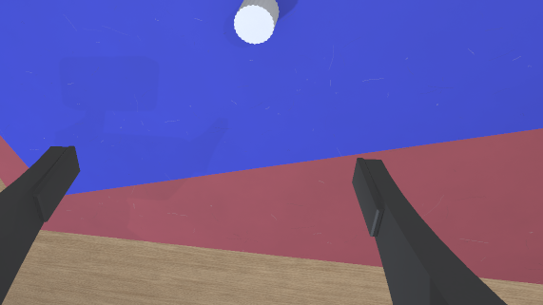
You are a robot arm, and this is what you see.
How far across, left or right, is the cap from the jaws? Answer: Right 0.014 m
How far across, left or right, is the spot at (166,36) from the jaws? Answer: Left 0.053 m
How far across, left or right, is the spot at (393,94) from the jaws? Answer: Right 0.113 m
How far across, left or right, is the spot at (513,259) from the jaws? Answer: Right 0.254 m
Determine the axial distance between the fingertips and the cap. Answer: ~0.143 m
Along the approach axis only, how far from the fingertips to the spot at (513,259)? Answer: ~0.159 m
